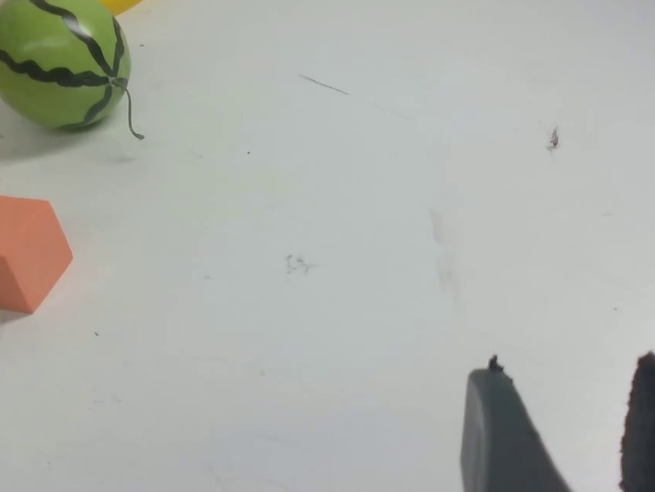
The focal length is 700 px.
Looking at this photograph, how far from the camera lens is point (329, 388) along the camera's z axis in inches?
10.38

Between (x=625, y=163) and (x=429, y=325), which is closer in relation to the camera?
(x=429, y=325)

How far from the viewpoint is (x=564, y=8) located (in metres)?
0.47

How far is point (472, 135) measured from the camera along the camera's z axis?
374 mm

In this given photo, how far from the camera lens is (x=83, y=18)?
366mm

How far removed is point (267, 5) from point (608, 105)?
25.1 cm

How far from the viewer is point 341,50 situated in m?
0.45

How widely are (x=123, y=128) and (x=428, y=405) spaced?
9.87 inches

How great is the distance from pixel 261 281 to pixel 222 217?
0.05 m

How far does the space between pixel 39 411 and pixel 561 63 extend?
0.34m

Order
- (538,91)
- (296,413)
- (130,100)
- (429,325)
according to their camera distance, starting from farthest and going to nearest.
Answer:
(130,100)
(538,91)
(429,325)
(296,413)

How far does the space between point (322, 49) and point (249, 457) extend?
29.4cm

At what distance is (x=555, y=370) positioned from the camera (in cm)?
26.4

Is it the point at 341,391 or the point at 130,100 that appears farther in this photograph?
the point at 130,100

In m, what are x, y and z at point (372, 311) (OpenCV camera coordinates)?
(0.019, 0.027, 0.290)

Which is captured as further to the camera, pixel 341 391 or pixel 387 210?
pixel 387 210

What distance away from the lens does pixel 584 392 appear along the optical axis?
0.26 metres

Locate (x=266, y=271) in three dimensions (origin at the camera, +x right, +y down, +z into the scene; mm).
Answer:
(-27, 12, 311)

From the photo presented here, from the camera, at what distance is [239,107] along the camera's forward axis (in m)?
0.41

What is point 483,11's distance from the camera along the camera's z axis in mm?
476

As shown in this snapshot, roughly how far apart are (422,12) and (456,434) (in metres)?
0.32

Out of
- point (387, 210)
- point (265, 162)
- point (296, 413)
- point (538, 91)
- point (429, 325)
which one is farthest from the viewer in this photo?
point (538, 91)

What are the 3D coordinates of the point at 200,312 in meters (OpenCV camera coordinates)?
(-0.054, 0.028, 0.296)
